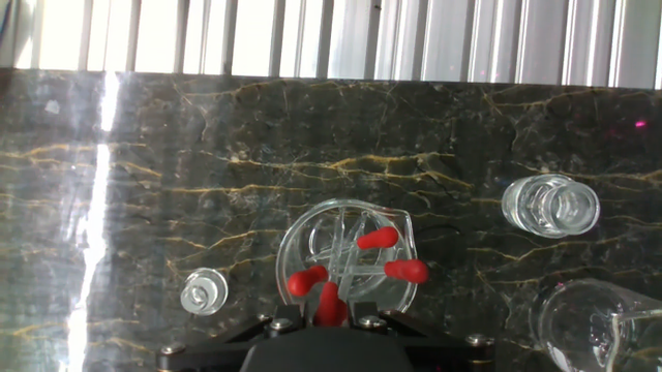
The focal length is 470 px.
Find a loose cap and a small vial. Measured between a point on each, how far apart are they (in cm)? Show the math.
Loose cap: at (203, 291), depth ~ 37.7 cm
Small vial: at (551, 205), depth ~ 31.3 cm
Gap across the image ~ 26.1 cm
Depth gap = 37.7 - 31.3 = 6.4 cm
Total distance = sqrt(gap across the image**2 + depth gap**2) = sqrt(26.1**2 + 6.4**2) = 26.9 cm
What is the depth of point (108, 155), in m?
0.384
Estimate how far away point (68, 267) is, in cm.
38.5
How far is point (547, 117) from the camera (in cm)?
38.5
